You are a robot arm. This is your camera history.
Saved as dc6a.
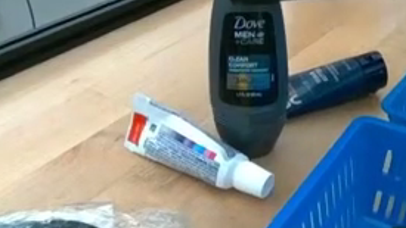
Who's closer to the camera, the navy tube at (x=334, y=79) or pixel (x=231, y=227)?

pixel (x=231, y=227)

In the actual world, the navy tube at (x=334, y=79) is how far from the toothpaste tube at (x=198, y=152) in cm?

11.8 centimetres

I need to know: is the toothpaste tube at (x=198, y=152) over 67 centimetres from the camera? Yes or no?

no

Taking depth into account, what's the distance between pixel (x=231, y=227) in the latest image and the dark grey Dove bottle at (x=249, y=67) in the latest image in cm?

8.7 centimetres

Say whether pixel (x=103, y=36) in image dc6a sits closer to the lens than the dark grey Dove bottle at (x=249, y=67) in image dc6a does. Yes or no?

no

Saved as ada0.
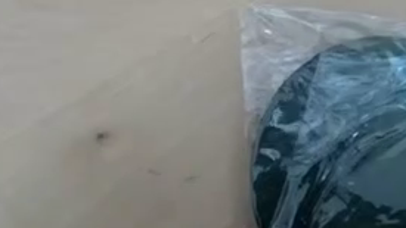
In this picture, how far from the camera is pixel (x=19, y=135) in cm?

12.5 centimetres

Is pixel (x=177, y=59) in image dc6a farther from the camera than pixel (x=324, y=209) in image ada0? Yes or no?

yes

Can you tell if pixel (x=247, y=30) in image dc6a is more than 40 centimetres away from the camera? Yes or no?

no

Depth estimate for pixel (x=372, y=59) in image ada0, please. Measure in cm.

12.2 centimetres

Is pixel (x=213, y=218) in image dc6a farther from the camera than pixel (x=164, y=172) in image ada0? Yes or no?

yes

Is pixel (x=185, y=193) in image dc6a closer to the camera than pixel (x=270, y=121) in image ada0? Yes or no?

no

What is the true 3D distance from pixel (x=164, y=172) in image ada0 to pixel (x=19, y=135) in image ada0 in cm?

3.6 centimetres

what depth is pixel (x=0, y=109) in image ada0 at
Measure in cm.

12.6 centimetres

